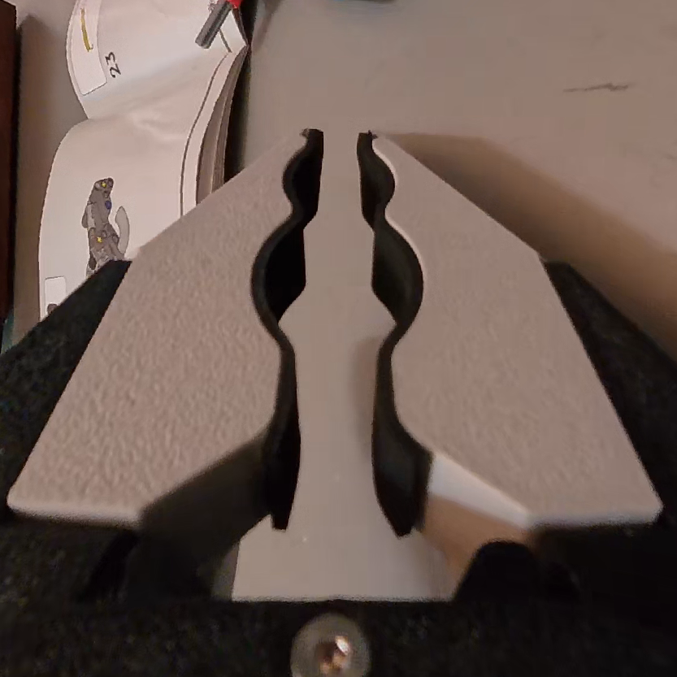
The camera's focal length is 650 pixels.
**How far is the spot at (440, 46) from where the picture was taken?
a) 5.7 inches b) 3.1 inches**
a

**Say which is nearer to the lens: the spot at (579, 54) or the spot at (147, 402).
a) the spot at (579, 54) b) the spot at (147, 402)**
b

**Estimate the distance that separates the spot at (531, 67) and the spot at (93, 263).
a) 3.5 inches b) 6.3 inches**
b

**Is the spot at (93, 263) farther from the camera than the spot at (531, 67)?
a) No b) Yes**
b

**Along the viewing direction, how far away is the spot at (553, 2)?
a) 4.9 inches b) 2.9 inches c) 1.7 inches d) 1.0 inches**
a

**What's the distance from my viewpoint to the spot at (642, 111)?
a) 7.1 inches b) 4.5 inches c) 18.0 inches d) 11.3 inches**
b

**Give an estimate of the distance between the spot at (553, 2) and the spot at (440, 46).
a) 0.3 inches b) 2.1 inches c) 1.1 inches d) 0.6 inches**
c

